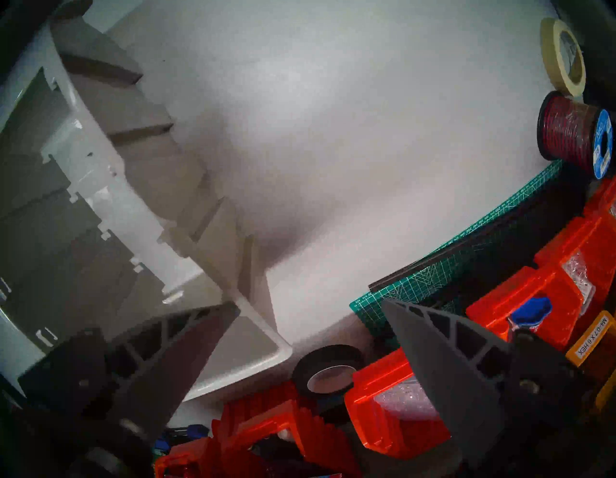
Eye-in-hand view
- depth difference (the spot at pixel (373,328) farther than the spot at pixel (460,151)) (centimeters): 11.1
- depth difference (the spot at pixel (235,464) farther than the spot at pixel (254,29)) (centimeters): 6.1
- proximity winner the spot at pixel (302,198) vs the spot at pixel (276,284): spot at pixel (302,198)
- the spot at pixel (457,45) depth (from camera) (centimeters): 17.3
